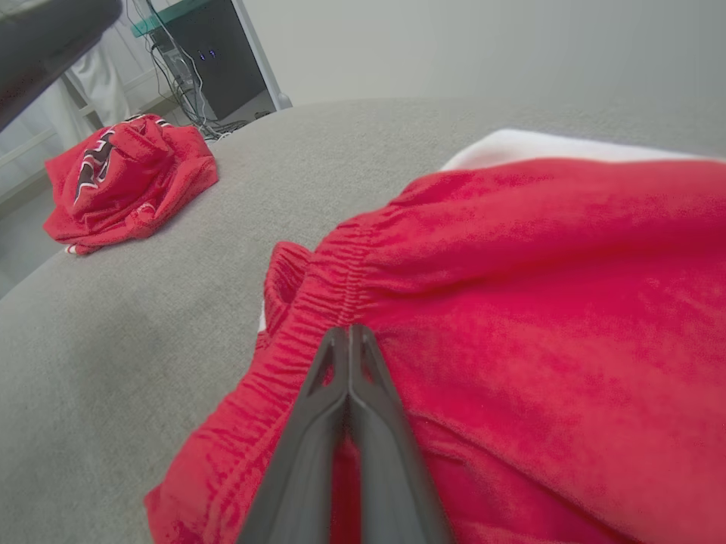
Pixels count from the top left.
I need to know which of the spot at x=141, y=164 and the spot at x=195, y=255 is farther from the camera.
1: the spot at x=141, y=164
2: the spot at x=195, y=255
Answer: 1
Depth to the spot at x=104, y=325, please.
1: 0.21 m
2: 0.10 m
Answer: 1
which is nearer, the spot at x=22, y=320 or the spot at x=311, y=408
1: the spot at x=311, y=408
2: the spot at x=22, y=320
Answer: 1
Given the spot at x=572, y=22 and the spot at x=186, y=144, return the one closer to the camera.
1: the spot at x=186, y=144
2: the spot at x=572, y=22
Answer: 1
